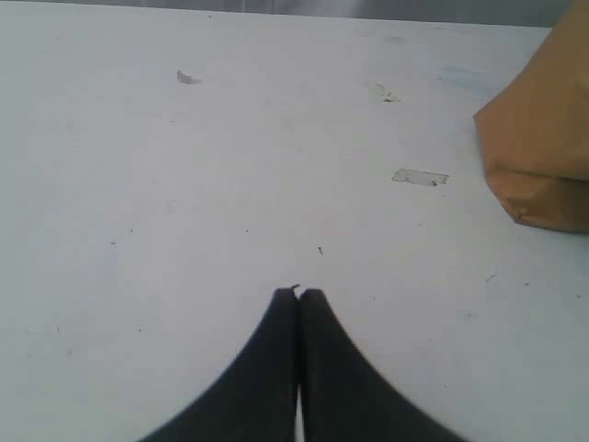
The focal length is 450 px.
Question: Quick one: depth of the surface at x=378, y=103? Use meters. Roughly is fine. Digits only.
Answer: 0.50

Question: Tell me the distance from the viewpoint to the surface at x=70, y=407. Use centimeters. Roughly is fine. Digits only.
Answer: 23

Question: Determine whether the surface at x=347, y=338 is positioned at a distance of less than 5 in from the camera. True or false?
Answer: True

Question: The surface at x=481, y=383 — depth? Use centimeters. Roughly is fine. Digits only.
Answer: 26

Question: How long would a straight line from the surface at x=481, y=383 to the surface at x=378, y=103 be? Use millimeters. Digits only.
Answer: 323

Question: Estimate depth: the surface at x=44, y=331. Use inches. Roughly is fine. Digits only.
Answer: 10

